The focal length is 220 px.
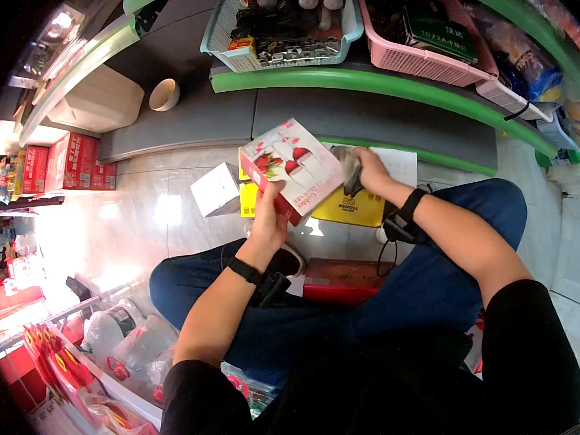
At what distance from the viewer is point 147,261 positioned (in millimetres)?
1029

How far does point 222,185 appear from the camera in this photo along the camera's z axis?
2.108 ft

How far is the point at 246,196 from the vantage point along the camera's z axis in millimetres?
617

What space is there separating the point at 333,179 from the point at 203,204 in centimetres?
41.7

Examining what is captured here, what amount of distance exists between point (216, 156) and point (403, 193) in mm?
791

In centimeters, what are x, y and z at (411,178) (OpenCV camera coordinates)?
(34.0, -11.6, 56.1)

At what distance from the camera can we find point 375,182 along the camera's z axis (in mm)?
427

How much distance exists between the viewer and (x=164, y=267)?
41.7 cm

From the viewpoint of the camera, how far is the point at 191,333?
11.75 inches

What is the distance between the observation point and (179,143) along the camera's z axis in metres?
0.817

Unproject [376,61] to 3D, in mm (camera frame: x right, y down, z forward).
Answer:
(138, -273, 294)

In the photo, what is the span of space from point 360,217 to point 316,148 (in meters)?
0.222

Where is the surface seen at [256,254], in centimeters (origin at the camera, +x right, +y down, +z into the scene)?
(-6.0, 6.4, 39.2)

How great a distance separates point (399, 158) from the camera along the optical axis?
1.841 ft

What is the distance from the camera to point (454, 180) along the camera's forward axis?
0.736 metres
